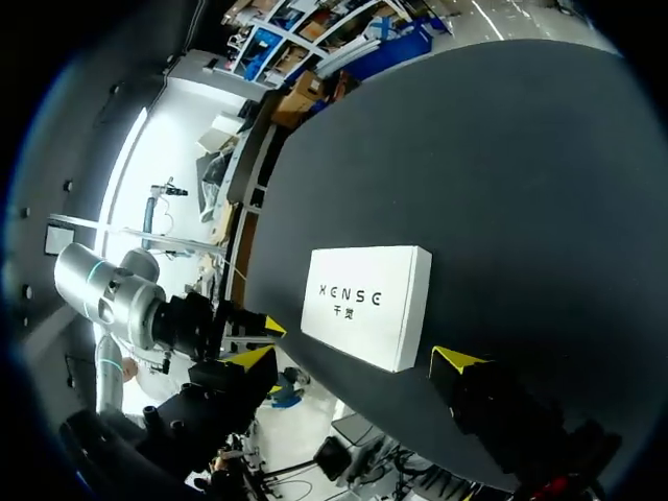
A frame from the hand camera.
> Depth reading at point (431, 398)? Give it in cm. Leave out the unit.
22.0
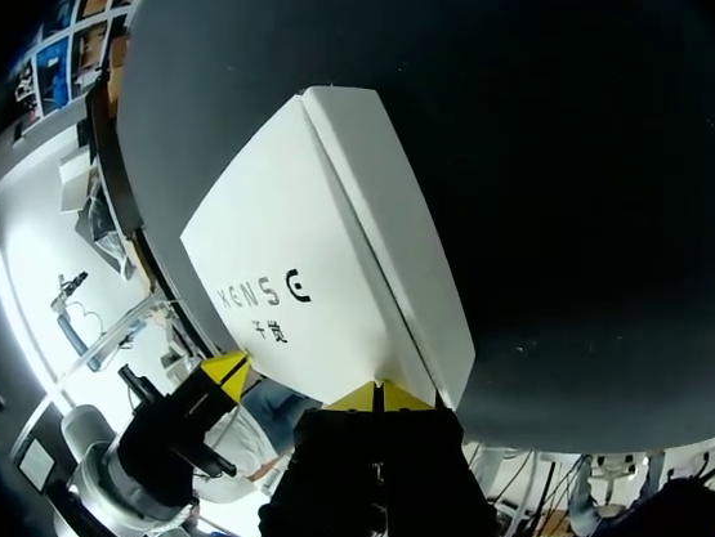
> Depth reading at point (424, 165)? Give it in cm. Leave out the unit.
10.0
